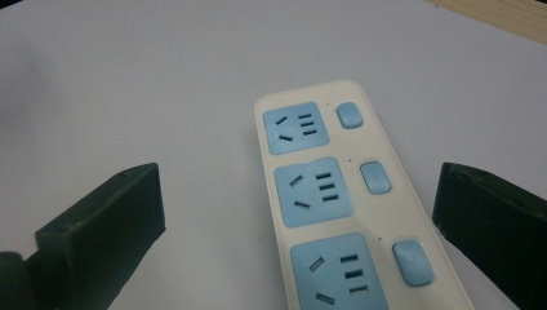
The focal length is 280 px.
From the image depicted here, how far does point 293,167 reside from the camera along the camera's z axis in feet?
0.488

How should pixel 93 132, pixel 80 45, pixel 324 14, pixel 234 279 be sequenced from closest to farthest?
pixel 234 279 → pixel 93 132 → pixel 324 14 → pixel 80 45

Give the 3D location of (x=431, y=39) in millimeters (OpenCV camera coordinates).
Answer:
(134, -97, 233)

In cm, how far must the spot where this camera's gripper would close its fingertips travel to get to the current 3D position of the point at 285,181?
3.2

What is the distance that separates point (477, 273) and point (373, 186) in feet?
0.215

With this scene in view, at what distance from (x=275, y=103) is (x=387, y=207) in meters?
0.089

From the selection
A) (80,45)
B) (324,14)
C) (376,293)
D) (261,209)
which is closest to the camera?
(376,293)

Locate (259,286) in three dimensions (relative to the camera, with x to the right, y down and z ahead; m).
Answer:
(-0.006, 0.067, 0.144)

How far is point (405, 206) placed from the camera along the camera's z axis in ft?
0.423

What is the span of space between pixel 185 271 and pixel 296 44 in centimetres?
20.4

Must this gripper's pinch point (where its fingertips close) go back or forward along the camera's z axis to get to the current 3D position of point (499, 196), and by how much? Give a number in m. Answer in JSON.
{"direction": "back", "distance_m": 0.042}

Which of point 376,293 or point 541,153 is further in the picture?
point 541,153

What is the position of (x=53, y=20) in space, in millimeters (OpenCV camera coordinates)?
(-271, -168, 345)

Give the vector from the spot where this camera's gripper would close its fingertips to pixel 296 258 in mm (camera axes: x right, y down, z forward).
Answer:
(1, 37, 10)

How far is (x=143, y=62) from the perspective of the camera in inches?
10.56

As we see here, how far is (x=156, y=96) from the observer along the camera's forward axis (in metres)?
0.238

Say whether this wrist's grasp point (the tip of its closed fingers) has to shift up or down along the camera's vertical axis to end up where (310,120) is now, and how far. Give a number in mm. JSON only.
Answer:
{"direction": "up", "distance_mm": 29}

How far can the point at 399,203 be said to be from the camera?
5.12 inches

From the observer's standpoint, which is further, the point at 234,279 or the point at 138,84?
the point at 138,84

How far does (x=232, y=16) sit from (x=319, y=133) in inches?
8.01

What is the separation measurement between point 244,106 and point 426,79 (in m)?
0.139

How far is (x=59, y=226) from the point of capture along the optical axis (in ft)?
0.190

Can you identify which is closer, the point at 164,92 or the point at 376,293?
the point at 376,293

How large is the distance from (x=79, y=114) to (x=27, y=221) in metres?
0.096

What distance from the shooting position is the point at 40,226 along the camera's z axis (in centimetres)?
18.1

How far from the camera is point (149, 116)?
0.225 metres

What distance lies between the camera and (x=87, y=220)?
0.198ft
